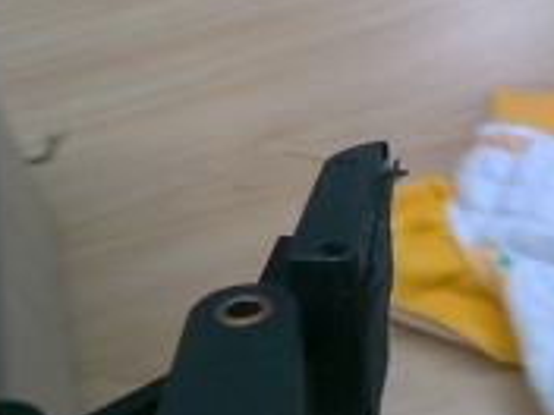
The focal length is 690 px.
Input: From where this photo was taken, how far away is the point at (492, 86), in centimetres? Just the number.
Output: 26.6
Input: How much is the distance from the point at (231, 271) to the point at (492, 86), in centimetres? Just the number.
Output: 12.7
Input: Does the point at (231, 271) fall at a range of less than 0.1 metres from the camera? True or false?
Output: False.
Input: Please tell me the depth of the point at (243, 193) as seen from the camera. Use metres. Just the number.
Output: 0.250
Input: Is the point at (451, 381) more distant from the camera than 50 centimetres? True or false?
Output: False.
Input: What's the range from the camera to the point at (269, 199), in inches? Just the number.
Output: 9.7
